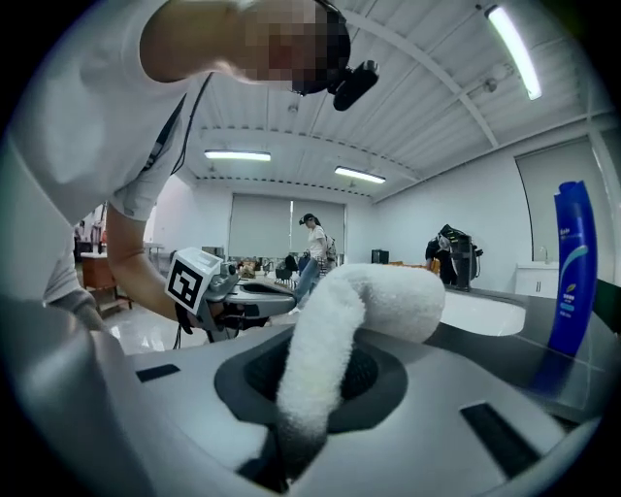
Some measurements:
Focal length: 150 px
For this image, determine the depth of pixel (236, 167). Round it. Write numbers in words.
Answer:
three hundred twenty-four centimetres
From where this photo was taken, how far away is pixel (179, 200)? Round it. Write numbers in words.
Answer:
three hundred thirty centimetres
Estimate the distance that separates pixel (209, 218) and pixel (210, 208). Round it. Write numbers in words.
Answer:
thirty-two centimetres
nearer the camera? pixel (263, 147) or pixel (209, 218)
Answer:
pixel (263, 147)
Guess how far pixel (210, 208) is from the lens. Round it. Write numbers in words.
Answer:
three hundred sixty-six centimetres
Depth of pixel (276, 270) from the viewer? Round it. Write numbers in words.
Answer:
three hundred eighty-four centimetres
